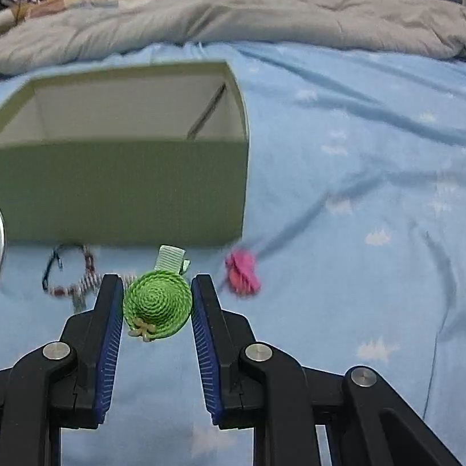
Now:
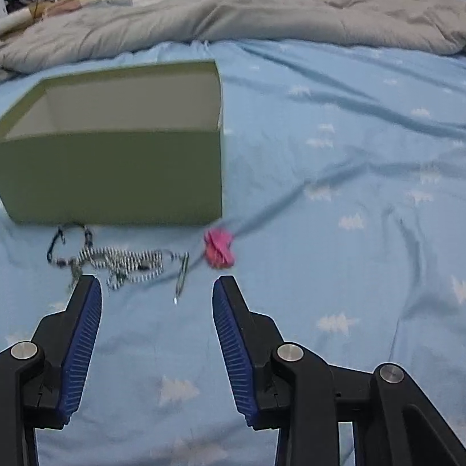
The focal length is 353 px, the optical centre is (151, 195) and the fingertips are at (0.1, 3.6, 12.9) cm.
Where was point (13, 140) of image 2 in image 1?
out of view
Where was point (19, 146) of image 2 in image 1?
[6, 155]
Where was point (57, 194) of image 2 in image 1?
[53, 211]
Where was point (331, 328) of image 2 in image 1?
[370, 356]
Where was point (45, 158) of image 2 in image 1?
[39, 170]
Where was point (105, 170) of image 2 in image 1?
[110, 184]
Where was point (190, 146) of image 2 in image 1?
[210, 157]
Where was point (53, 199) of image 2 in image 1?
[47, 215]
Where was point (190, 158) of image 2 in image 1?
[209, 170]
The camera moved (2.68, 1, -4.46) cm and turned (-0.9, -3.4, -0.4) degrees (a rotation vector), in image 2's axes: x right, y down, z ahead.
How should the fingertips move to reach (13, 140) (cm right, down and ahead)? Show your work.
Same point in image 1: out of view, so can't triangulate
Depth ≈ 31.8 cm
Right of the camera ≈ -13.3 cm
Down from the camera ≈ -5.3 cm
Offset = (right, down, depth) - fingertips = (-13.3, -5.3, 31.8) - (0.1, 3.6, 12.9) = (-13.4, -8.9, 18.9) cm
Would closing now pinch that exact spot? no
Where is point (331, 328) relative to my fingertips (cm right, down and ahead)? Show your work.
Same point in image 1: (370, 356)
Lens distortion: too large to triangulate
Depth ≈ 22.8 cm
Right of the camera ≈ 13.6 cm
Down from the camera ≈ 10.1 cm
Offset = (right, down, depth) - fingertips = (13.6, 10.1, 22.8) - (0.1, 3.6, 12.9) = (13.5, 6.5, 9.9) cm
Would closing now pinch that exact spot? no
